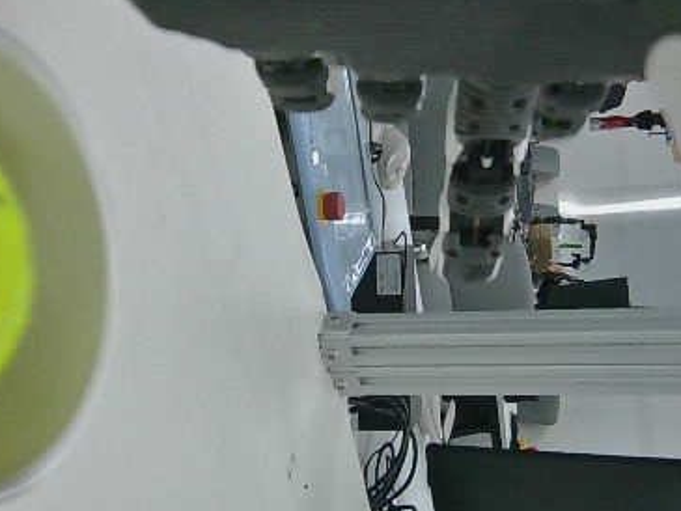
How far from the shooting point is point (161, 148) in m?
0.461

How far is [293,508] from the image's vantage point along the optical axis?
647mm

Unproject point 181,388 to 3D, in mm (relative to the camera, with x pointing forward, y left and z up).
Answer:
(471, 86, -72)

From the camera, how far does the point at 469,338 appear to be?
27.86 inches

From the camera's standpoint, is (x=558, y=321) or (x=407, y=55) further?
(x=558, y=321)

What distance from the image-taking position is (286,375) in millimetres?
646

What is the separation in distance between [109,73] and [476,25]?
34.6 cm

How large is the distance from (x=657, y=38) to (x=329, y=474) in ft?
2.249

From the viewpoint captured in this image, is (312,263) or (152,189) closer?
(152,189)

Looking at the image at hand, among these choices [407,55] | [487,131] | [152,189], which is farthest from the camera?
[152,189]

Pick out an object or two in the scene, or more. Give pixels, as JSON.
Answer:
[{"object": "white cup", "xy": [81, 383]}]

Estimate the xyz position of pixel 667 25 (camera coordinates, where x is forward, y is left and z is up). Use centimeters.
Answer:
(8.3, -3.2, 2.3)

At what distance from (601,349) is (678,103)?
0.613 m

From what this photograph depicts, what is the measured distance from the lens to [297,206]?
69.9 centimetres

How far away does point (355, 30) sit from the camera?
0.097 m

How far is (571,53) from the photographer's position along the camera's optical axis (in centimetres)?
9.7

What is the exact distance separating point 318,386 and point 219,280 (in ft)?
0.734

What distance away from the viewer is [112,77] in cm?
41.6
